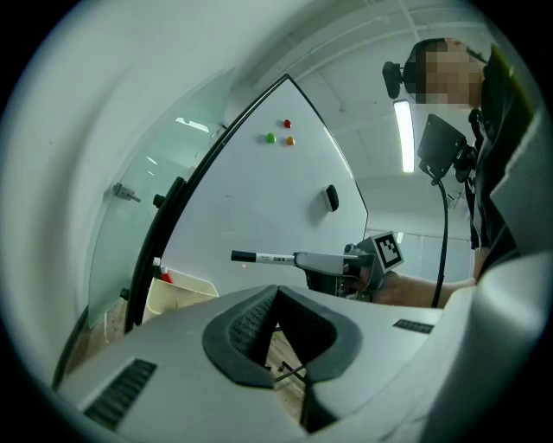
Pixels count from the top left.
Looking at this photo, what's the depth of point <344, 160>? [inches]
Approx. 25.9 inches
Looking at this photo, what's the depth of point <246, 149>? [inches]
Approx. 11.5 inches
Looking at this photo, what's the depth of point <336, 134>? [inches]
Approx. 91.5 inches
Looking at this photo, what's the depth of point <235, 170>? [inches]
Approx. 11.1 inches
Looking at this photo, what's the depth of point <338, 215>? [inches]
Approx. 24.5 inches
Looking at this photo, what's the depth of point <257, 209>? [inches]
Approx. 12.9 inches
